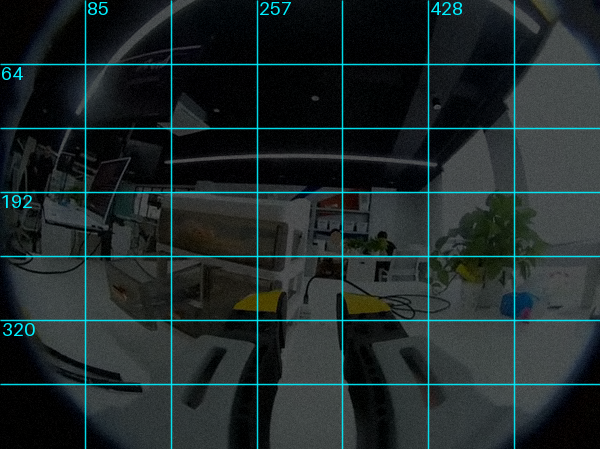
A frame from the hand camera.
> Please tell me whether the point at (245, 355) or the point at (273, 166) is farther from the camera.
The point at (273, 166)
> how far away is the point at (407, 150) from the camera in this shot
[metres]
3.44 m
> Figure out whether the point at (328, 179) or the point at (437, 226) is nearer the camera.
The point at (437, 226)
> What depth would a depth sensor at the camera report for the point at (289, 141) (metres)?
3.78 m
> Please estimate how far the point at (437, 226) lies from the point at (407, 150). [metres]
1.73 m
